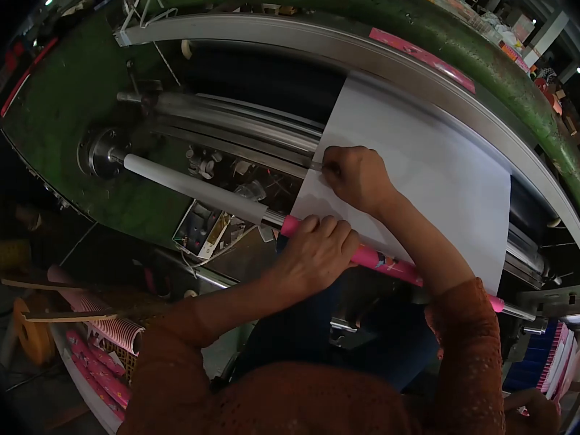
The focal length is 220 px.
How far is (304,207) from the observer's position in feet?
1.101

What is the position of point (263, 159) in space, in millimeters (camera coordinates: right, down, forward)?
(-44, -95, 355)

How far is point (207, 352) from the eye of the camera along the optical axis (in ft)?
3.350

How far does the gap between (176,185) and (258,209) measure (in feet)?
0.467

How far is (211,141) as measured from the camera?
1.201 ft

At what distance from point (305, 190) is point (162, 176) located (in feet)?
0.774

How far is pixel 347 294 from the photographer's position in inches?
34.36

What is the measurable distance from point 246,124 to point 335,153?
0.181 metres

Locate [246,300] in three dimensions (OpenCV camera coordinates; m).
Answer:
(-0.058, 0.110, 0.279)

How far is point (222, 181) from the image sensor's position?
983 mm

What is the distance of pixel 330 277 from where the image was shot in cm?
26.7

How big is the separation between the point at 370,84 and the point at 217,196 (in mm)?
347

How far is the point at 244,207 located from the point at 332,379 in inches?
10.54

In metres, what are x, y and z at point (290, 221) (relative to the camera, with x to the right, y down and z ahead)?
(0.001, 0.006, 0.293)

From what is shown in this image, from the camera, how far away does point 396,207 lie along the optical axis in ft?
0.792

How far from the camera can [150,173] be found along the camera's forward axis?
317 mm

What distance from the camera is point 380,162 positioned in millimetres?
269

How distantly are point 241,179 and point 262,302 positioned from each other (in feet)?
2.631
